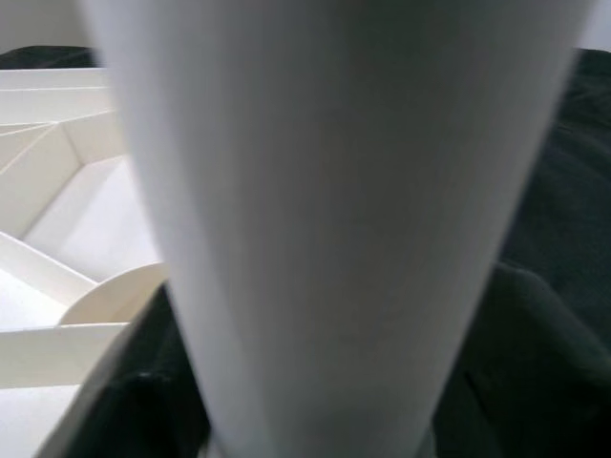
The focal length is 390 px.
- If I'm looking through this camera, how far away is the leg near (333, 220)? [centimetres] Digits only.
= 4.7
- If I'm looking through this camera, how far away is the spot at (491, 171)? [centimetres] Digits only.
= 5.0
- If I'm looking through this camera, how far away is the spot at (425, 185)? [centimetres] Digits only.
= 4.6
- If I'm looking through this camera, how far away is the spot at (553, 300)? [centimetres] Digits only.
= 6.6
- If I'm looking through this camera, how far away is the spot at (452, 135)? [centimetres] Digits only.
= 4.4
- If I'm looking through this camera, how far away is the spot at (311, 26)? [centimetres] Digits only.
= 3.8
